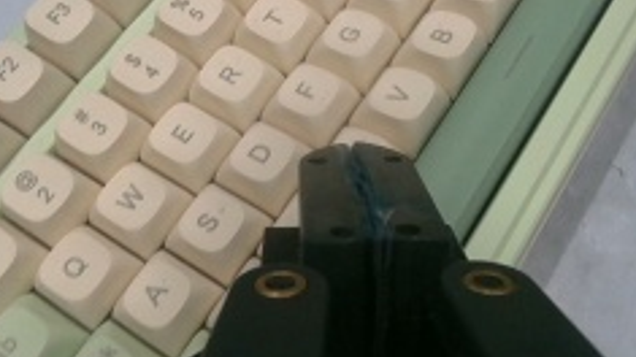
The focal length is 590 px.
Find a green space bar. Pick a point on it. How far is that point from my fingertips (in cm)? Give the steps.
Where the fingertips would meet: at (345, 207), depth ≈ 10.8 cm
Green space bar: at (477, 141), depth ≈ 12.7 cm
Forward = object depth - fingertip depth = 12.7 - 10.8 = 1.9 cm
Right of the fingertips ≈ 2.9 cm
Down from the fingertips ≈ -1.5 cm
Distance = sqrt(forward^2 + right^2 + down^2) = sqrt(1.9^2 + 2.9^2 + (-1.5)^2) = 3.8 cm
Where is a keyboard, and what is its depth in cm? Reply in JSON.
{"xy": [244, 36], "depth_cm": 14.4}
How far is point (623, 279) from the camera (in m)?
0.14
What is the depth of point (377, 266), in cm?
8.4
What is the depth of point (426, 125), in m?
0.13
